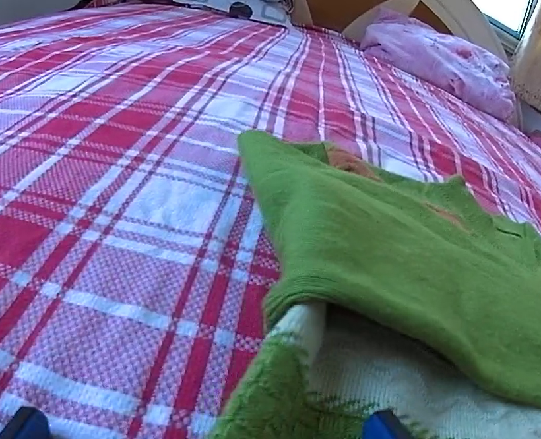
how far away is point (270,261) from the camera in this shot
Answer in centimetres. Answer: 18.5 cm
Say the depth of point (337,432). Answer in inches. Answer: 4.2 in
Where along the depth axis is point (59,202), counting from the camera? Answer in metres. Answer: 0.180 m
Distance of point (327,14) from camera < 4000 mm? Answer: yes
